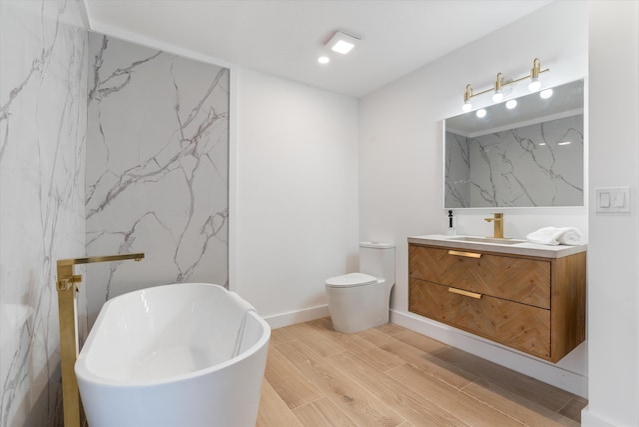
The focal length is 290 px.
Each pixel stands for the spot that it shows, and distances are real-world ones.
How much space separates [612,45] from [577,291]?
125 cm

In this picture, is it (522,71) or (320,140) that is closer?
(522,71)

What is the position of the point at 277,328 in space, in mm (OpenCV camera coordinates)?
(-411, 1111, 2797)

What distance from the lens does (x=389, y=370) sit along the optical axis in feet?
6.63

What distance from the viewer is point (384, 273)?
2844mm

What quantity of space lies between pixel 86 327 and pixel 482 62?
3523mm

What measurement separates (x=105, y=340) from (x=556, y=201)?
2791 millimetres

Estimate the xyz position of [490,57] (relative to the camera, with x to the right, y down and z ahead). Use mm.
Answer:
(1288, -1171, 2174)

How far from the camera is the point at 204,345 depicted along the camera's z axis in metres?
2.04

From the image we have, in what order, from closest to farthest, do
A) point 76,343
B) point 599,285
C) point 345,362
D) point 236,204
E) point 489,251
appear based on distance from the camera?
point 76,343
point 599,285
point 489,251
point 345,362
point 236,204

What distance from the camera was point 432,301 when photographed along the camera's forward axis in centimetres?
208

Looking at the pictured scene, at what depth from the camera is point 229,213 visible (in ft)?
8.45

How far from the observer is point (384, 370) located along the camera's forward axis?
2.02 metres

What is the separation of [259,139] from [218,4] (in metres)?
1.10

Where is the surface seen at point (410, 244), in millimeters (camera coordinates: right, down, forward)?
(716, 243, 2266)

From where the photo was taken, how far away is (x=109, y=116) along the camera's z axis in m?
2.12

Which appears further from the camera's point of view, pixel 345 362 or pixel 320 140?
pixel 320 140

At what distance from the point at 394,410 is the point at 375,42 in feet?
8.33

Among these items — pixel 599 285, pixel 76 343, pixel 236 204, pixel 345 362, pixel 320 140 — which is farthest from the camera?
pixel 320 140

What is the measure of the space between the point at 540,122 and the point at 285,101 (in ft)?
6.99

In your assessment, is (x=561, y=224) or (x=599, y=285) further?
(x=561, y=224)

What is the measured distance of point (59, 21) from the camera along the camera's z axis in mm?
1386

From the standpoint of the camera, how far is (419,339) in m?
2.51
